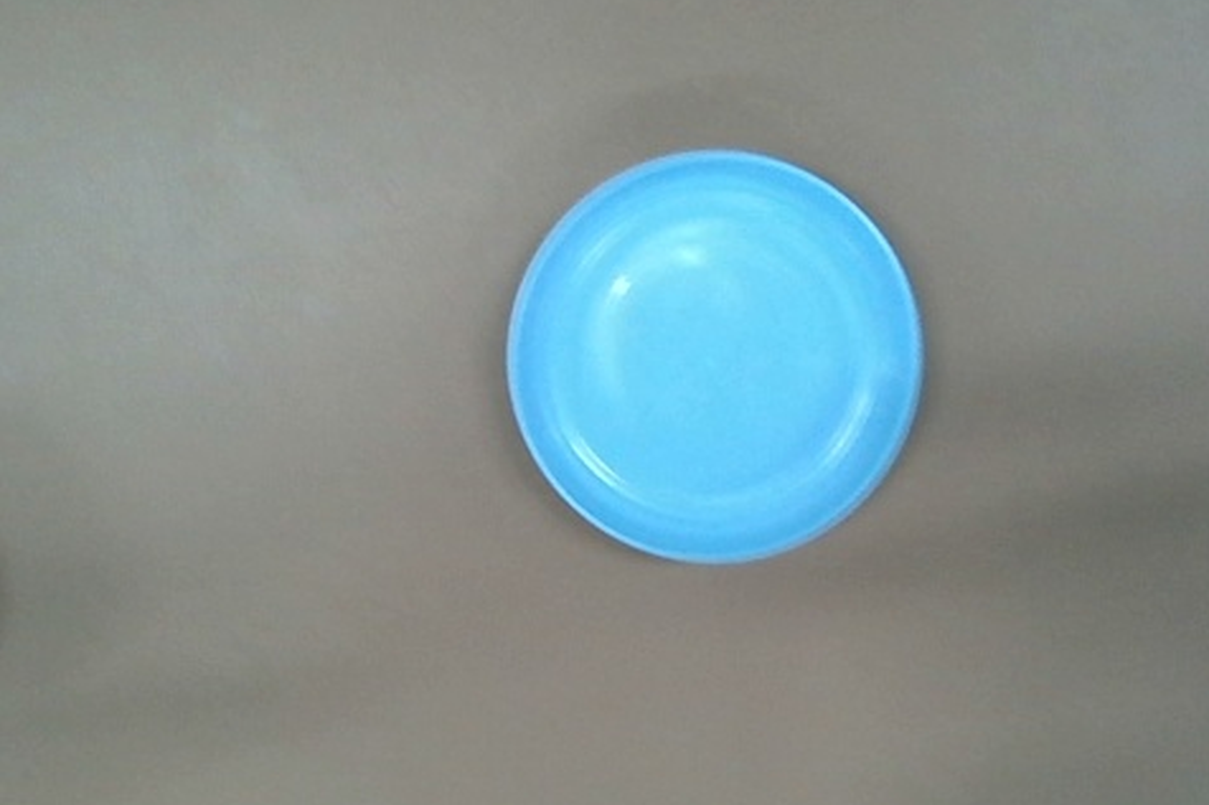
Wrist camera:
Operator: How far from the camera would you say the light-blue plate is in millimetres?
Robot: 484
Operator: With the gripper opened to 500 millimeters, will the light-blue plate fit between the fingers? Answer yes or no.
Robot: yes
